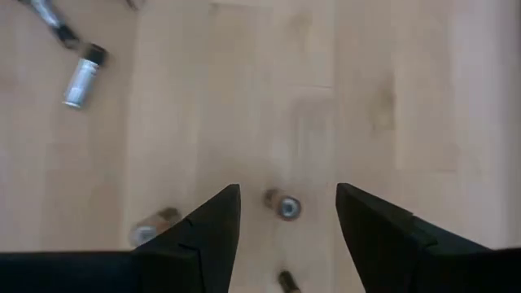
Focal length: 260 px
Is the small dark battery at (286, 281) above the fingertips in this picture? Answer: No
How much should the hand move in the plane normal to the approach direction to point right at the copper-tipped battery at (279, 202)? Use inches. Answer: 0.1 in right, 1.7 in down
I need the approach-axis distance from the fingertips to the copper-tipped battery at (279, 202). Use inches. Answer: 2.4 in
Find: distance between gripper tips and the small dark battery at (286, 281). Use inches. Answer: 3.8 in
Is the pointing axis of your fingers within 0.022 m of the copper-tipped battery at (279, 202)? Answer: No
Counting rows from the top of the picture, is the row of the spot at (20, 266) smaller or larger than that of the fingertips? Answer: Larger
